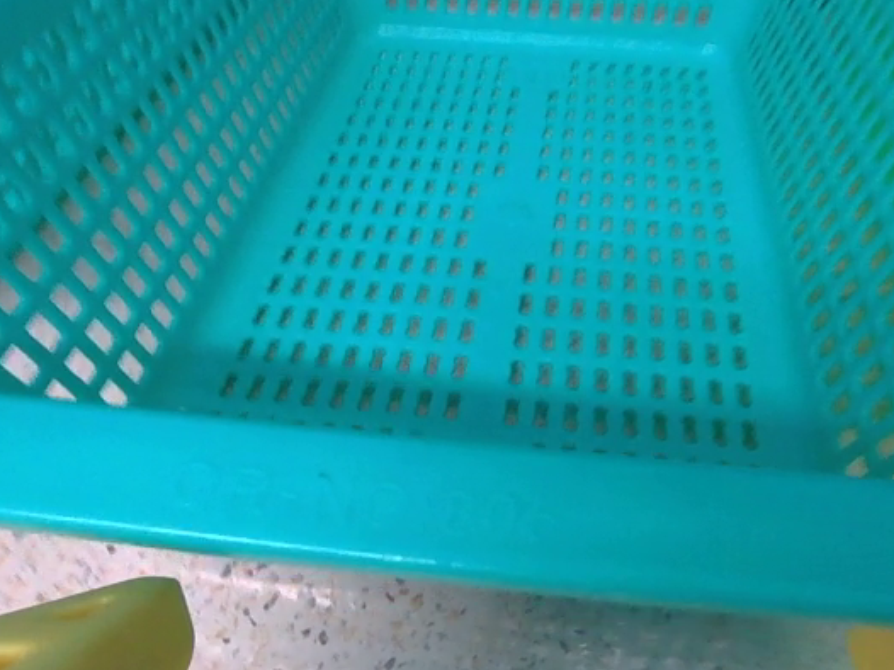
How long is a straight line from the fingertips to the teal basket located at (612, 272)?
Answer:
It's 17.1 cm.
